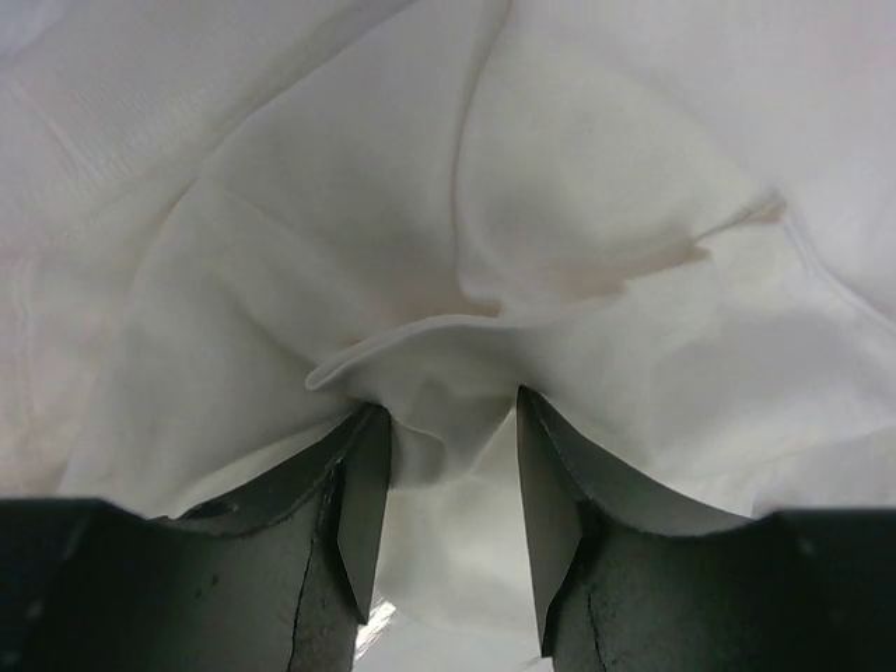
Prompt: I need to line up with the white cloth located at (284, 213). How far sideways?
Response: Left 36 millimeters.

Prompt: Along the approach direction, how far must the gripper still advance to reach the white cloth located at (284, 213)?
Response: Roughly 17 millimeters.

